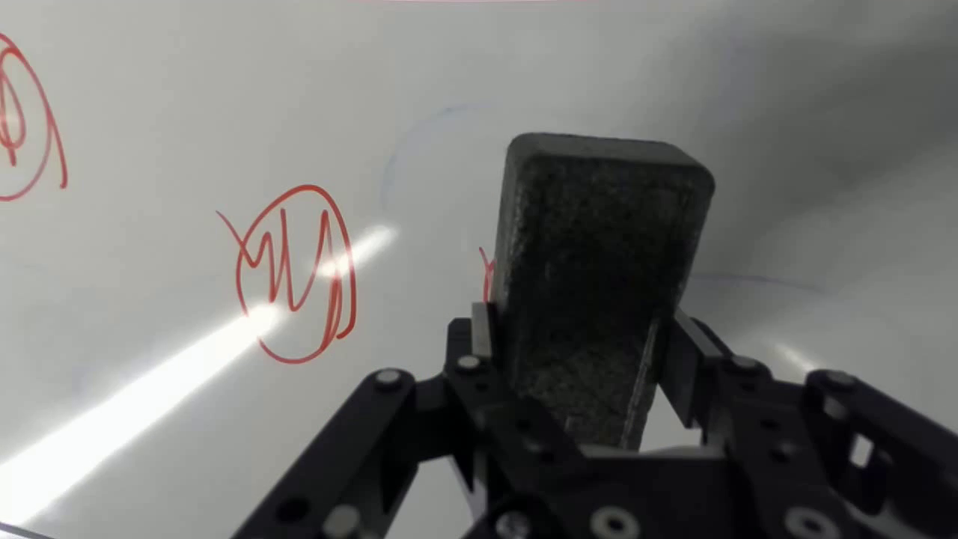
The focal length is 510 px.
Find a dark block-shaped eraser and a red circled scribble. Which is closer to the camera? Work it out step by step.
Dark block-shaped eraser: pixel (603, 204), depth ≈ 13.4 cm
Red circled scribble: pixel (281, 274), depth ≈ 25.3 cm
Comparison: 13.4 < 25.3
Answer: dark block-shaped eraser
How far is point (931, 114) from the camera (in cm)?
19.9
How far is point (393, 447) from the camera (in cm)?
10.6
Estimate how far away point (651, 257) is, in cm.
13.9
